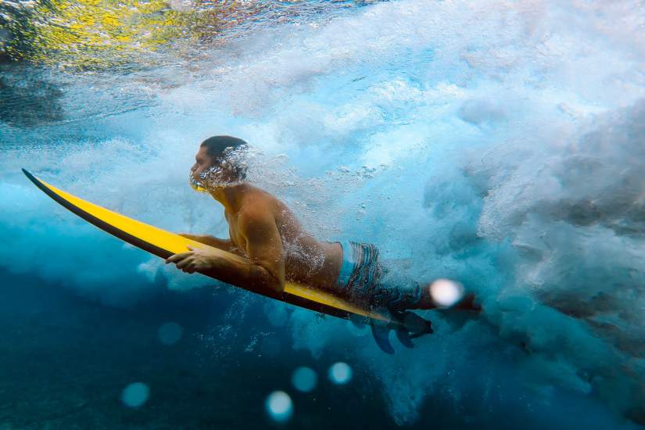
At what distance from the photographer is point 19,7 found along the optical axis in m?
4.05

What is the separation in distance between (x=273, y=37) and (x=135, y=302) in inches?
641

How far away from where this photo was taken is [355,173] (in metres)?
8.55

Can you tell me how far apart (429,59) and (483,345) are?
220 inches

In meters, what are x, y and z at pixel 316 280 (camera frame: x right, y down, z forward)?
(-0.07, 0.71, 3.56)

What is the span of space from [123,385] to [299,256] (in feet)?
26.0

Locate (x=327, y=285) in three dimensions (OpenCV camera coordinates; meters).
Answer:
(0.06, 0.78, 3.62)

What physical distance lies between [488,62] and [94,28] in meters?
5.75

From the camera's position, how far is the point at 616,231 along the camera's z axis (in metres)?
3.28

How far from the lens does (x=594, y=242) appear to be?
3459 millimetres

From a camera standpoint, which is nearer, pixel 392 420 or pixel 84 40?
pixel 84 40

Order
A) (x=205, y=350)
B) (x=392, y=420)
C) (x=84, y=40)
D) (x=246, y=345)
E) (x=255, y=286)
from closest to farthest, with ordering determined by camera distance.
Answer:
(x=255, y=286), (x=84, y=40), (x=392, y=420), (x=205, y=350), (x=246, y=345)

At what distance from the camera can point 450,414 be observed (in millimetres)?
9500

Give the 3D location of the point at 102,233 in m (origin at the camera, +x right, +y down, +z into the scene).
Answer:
(-13.07, 1.09, 19.59)

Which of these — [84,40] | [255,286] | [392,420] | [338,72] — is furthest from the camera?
[392,420]

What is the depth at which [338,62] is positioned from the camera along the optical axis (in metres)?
5.80

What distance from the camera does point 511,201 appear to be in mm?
4062

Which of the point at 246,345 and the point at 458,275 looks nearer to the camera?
the point at 458,275

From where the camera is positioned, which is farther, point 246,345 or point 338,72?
point 246,345

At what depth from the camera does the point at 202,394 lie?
26.1 ft

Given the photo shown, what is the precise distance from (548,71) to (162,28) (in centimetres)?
553

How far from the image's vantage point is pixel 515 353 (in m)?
6.50

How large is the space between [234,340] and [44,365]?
8845mm
